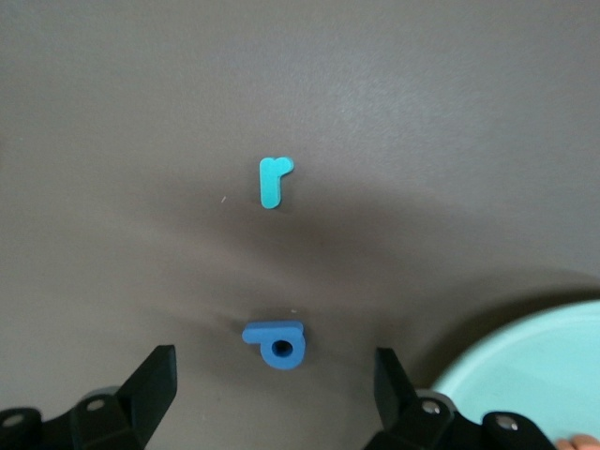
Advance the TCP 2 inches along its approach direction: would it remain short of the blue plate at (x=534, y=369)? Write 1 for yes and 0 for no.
0
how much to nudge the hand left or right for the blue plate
5.2 inches right.
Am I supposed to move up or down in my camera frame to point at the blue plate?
Down.
